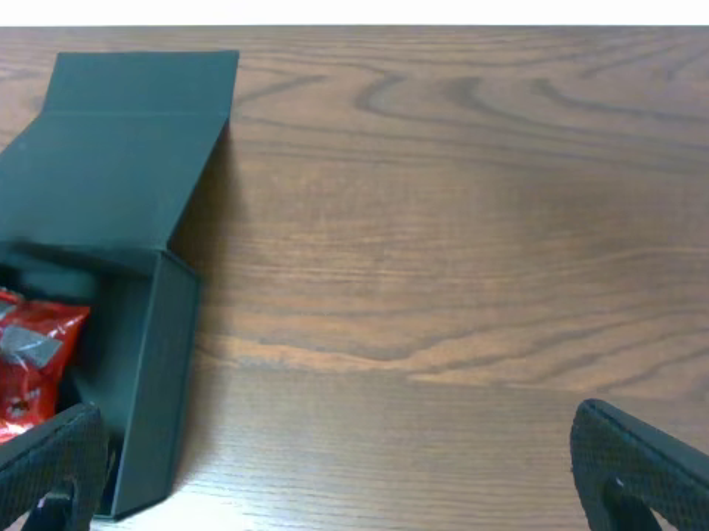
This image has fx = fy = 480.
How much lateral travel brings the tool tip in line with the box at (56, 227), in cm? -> Should be 21.2 centimeters left.
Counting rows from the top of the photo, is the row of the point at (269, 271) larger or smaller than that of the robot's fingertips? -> The row number is smaller for the point at (269, 271).
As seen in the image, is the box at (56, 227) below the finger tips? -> No.
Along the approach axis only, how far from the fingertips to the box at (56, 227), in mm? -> The box at (56, 227): 269 millimeters.
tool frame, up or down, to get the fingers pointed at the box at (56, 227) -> You'd move down.
